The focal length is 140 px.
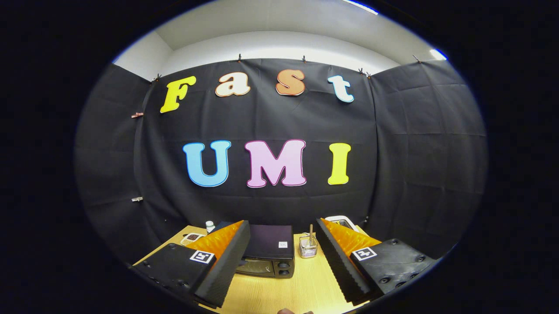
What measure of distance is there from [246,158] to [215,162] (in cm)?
20.9

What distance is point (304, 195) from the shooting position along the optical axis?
93.6 centimetres

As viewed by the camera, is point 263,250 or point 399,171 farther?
point 399,171

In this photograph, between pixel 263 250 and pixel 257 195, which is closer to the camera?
pixel 263 250

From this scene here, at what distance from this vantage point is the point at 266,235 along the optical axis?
0.473 meters

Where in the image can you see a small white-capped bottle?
[209, 226]

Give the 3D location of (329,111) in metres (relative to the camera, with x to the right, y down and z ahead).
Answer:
(0.344, -0.437, 0.962)

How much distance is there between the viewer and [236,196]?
88.8 centimetres

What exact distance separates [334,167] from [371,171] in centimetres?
36.7

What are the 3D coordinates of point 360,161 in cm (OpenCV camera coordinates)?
(59.6, -1.0, 99.1)

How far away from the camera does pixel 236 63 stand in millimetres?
856

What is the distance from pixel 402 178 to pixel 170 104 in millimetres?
1904

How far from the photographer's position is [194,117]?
842 mm

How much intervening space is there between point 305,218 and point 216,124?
3.179 ft

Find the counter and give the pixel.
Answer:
(301,283)

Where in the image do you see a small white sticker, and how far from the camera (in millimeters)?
(283, 244), 405 millimeters

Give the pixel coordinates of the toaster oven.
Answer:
(270, 256)

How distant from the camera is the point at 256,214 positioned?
89.8 centimetres

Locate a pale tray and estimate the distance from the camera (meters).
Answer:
(191, 238), 0.592 meters

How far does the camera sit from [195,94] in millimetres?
828

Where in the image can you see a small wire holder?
(308, 247)

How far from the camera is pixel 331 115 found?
963 mm

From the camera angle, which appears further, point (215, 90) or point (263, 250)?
point (215, 90)
